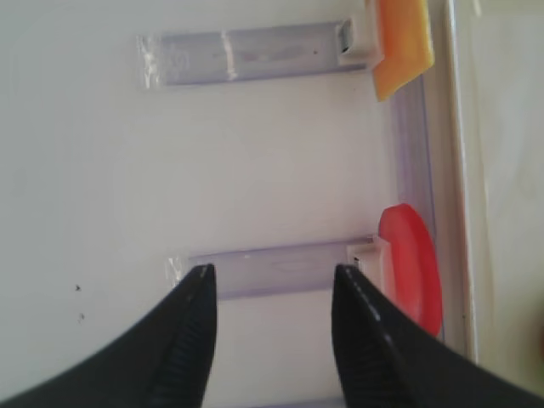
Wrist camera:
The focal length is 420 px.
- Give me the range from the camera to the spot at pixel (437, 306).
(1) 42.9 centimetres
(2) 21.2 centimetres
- 2
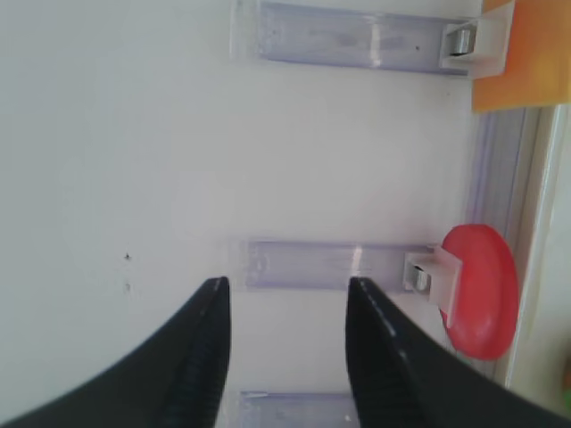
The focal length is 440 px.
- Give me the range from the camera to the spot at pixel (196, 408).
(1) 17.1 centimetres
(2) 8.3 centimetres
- 2
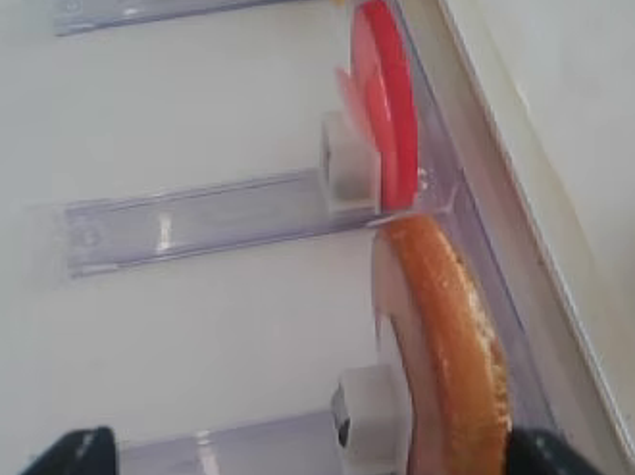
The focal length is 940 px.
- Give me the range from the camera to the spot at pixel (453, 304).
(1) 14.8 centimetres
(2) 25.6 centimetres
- 2
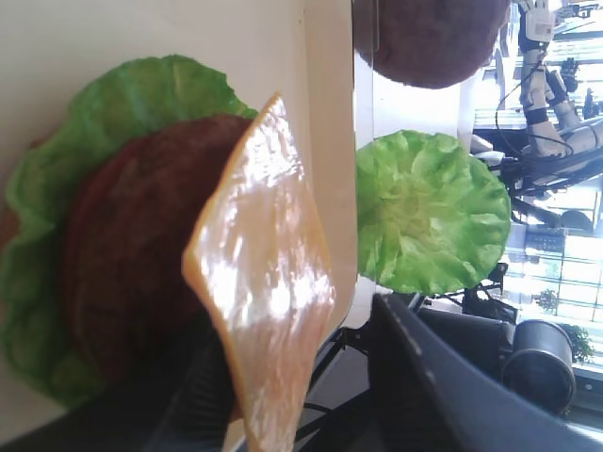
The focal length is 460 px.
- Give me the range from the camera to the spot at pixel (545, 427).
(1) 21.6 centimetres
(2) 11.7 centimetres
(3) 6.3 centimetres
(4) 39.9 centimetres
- 3
